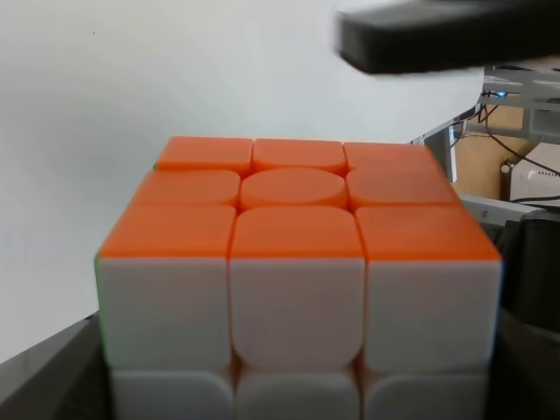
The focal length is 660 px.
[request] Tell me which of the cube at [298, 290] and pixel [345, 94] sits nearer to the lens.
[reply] The cube at [298, 290] is closest.
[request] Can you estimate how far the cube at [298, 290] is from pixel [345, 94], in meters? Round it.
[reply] Straight line: 0.50 m.
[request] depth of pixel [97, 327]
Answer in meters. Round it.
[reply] It's 0.09 m away.
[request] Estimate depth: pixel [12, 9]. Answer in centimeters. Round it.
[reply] Maybe 31 cm.
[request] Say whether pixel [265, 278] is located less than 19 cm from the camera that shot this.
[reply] yes
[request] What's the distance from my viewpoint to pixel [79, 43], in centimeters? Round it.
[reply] Roughly 35 cm from the viewpoint.
